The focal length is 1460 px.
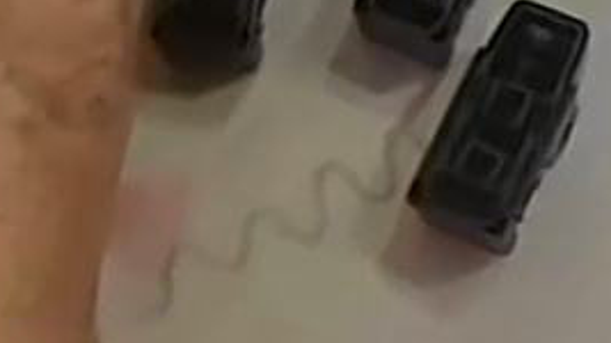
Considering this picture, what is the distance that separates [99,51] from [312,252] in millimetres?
67

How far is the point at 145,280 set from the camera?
1.028 ft

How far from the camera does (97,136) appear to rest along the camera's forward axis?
0.276 m

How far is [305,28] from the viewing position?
1.089 feet

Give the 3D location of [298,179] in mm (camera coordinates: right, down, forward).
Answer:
(-1, 2, 321)

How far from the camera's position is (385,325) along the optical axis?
31.0 cm

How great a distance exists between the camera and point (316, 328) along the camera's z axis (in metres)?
0.311

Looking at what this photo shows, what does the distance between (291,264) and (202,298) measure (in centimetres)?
2.0

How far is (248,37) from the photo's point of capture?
318mm

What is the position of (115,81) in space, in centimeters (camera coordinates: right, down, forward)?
(-3.6, -1.7, 28.2)

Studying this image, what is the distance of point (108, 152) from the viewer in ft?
0.910

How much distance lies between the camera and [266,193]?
1.051 ft

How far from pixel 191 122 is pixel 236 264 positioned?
3.5cm

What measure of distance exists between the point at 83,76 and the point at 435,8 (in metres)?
0.080

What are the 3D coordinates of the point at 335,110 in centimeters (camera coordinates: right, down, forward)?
(0.7, -1.3, 32.4)

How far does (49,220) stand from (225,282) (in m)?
0.061

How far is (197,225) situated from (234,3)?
4.9 cm

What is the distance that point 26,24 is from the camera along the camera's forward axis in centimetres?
27.4
